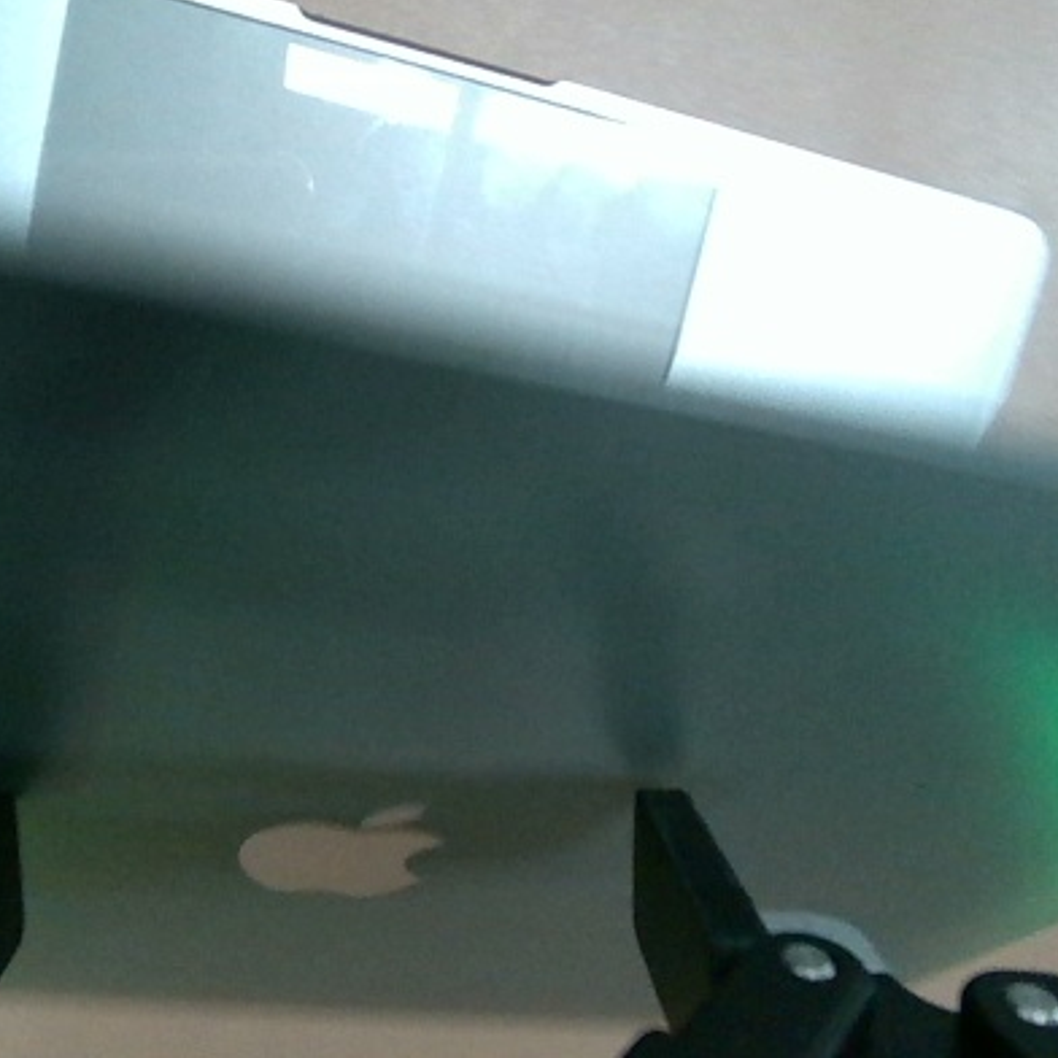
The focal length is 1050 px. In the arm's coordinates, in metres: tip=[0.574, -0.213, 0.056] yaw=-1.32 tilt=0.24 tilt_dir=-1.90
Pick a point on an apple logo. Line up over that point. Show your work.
Apple logo: pixel (327, 851)
Where the gripper would land: (331, 817)
Offset right in the image ≈ -0.002 m
Offset up in the image ≈ -0.004 m
Image right, in the arm's axes = (cos(yaw), sin(yaw)) = (cos(-1.32), sin(-1.32)) = (0.248, -0.969)
Image up, in the arm's axes = (-sin(yaw), cos(yaw)) = (0.969, 0.248)
Move = offset right × image right + offset up × image up = -0.002 × (0.248, -0.969) + (-0.004) × (0.969, 0.248) = (-0.004, 0.001) m
Goal = tip + move = (0.574, -0.213) + (-0.004, 0.001) = (0.570, -0.212) m
Distance to move = √((-0.004)² + 0.001²) = 0.004 m
Lined up before the move (within 0.02 m)? 0.004 < 0.02, so yes
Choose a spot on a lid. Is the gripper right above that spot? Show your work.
Lid: pixel (390, 573)
Where the gripper would land: (331, 817)
Offset right in the image ≈ 0.000 m
Offset up in the image ≈ 0.058 m
Image right, in the arm's axes = (cos(yaw), sin(yaw)) = (cos(-1.32), sin(-1.32)) = (0.248, -0.969)
Image up, in the arm's axes = (-sin(yaw), cos(yaw)) = (0.969, 0.248)
Move = offset right × image right + offset up × image up = 0.000 × (0.248, -0.969) + 0.058 × (0.969, 0.248) = (0.056, 0.014) m
Goal = tip + move = (0.574, -0.213) + (0.056, 0.014) = (0.630, -0.199) m
Distance to move = √(0.056² + 0.014²) = 0.058 m
Lined up (within 0.02 m)? 0.058 ≥ 0.02, so no
